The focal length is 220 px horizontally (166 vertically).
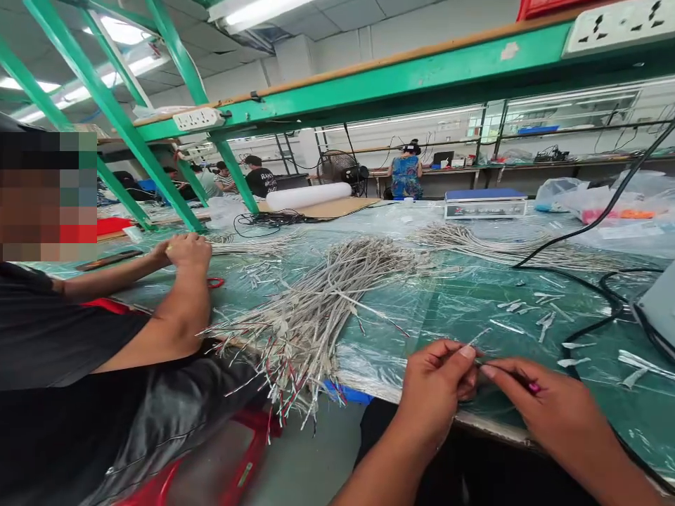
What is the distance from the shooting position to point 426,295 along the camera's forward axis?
43.6 centimetres

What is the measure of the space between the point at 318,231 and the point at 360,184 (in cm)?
98.8

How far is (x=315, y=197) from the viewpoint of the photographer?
1347 mm

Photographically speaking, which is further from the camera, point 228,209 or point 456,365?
point 228,209

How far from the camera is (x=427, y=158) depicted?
2.847 m

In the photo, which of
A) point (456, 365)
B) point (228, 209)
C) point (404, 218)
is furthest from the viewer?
point (228, 209)

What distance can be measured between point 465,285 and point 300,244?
556 mm

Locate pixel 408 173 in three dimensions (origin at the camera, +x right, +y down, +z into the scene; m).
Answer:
(0.821, -1.206, 2.465)

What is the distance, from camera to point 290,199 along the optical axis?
128.8 cm

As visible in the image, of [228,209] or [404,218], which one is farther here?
[228,209]

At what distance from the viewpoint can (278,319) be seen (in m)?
0.354

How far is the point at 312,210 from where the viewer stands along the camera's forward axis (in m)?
1.262

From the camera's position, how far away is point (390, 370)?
293mm

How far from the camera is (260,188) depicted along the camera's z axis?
11.628 feet

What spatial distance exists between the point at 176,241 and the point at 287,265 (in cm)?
26.5

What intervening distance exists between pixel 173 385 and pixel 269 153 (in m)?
4.641

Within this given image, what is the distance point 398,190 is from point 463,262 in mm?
2368

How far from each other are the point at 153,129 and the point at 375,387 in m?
1.124

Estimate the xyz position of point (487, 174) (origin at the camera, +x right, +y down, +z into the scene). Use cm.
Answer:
(213.8, -148.4, 294.7)

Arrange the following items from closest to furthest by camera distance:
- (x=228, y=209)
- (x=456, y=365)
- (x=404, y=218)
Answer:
(x=456, y=365)
(x=404, y=218)
(x=228, y=209)

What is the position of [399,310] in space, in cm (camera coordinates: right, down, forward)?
(11.8, 14.3, 40.5)

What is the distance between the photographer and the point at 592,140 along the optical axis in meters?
2.115
